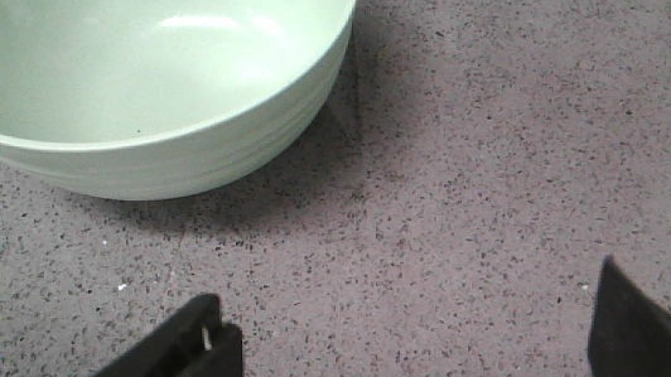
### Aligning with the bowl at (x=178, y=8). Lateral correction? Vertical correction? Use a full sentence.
Lining the jaws up with the bowl requires a translation of 0.136 meters left and 0.028 meters up.

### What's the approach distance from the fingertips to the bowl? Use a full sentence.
Along the tool axis, the bowl sits beyond the tool tip by 0.279 meters.

